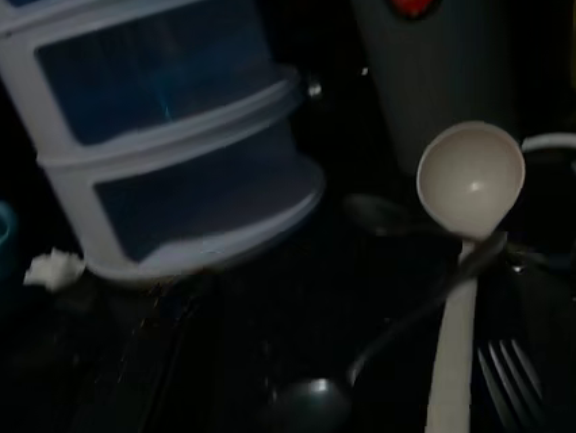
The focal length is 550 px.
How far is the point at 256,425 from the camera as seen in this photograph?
27.0 centimetres

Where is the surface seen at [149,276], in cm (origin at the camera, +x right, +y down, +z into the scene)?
(-11.0, 4.8, 44.1)

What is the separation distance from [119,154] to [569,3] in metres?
0.389

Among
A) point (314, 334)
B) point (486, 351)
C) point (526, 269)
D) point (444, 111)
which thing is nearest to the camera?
point (526, 269)

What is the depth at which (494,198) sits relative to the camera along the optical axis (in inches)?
13.96

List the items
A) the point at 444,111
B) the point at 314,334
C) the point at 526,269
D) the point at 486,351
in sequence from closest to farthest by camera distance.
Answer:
the point at 526,269, the point at 486,351, the point at 314,334, the point at 444,111

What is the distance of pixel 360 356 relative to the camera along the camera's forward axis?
28.4cm

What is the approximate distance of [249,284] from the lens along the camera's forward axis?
403 millimetres

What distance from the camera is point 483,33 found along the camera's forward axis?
0.408 m

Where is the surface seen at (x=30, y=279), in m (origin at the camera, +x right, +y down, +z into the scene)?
(-0.232, 0.057, 0.506)

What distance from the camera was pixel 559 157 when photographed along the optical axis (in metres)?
0.451

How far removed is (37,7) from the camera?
1.195 ft

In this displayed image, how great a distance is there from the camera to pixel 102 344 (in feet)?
1.285

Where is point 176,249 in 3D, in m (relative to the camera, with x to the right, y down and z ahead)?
(-0.091, 0.027, 0.454)

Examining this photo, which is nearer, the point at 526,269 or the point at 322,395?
the point at 526,269

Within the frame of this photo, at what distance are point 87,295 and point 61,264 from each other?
0.161 ft

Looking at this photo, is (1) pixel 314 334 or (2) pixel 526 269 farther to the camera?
(1) pixel 314 334

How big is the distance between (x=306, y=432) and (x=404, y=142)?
0.923 ft

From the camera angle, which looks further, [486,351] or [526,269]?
[486,351]

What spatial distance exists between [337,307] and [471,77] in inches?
8.35

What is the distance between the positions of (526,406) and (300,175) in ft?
1.059

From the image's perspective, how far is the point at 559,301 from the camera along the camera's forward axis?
84 mm

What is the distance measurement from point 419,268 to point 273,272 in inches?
4.33
